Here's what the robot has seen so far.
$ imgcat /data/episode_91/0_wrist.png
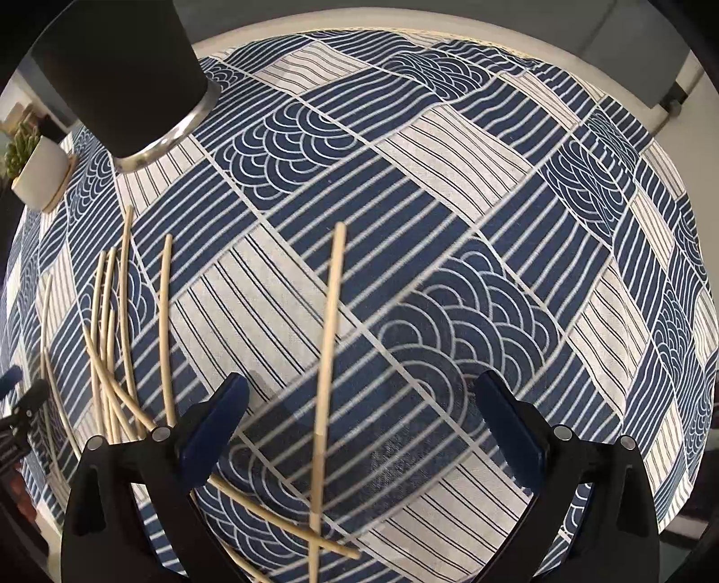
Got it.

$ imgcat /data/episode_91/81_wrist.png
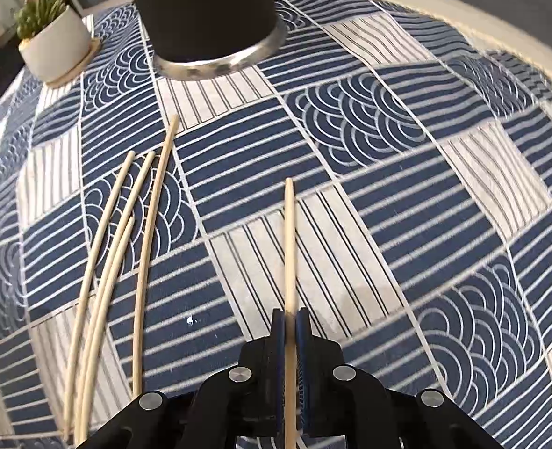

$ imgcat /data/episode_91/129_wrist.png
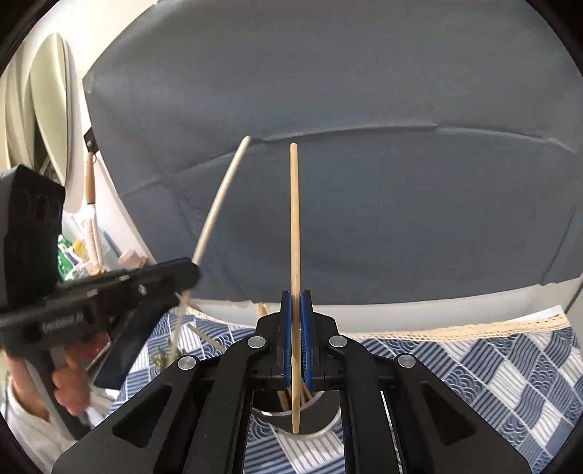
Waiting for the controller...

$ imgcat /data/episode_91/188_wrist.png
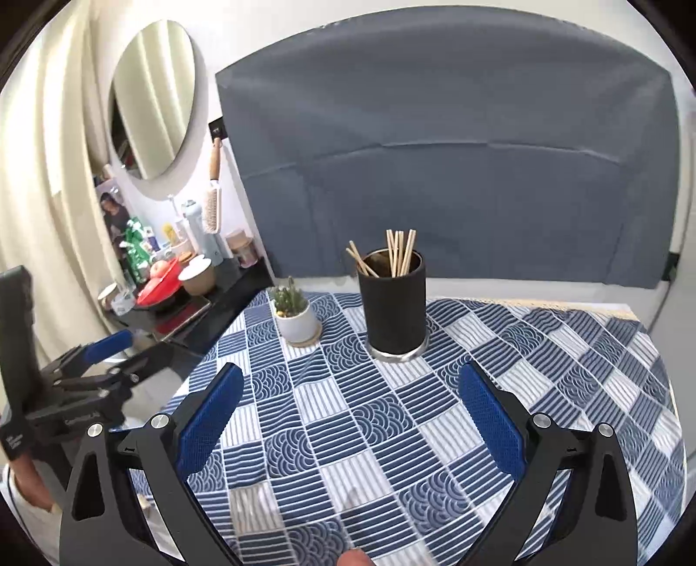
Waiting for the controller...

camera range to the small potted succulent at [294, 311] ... 489 millimeters
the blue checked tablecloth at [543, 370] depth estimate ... 340 millimeters
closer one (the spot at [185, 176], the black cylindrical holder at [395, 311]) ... the black cylindrical holder at [395, 311]
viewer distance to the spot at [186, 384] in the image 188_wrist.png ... 462 millimeters
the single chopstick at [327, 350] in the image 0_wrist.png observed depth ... 106 millimeters
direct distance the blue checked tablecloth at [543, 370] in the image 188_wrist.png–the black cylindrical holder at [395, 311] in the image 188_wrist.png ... 276 millimeters
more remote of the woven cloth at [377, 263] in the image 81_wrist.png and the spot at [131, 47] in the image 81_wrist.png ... the spot at [131, 47] in the image 81_wrist.png
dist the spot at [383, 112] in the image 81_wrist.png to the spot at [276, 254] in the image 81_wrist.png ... 109 millimeters
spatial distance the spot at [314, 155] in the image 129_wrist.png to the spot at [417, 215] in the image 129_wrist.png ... 159 millimeters
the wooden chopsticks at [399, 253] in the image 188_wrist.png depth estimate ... 425 millimeters
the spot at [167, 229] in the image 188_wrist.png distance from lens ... 728 millimeters
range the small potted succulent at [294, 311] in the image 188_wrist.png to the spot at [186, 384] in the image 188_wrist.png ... 285 millimeters
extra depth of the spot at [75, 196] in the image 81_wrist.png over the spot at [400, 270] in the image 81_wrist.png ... 36 millimeters
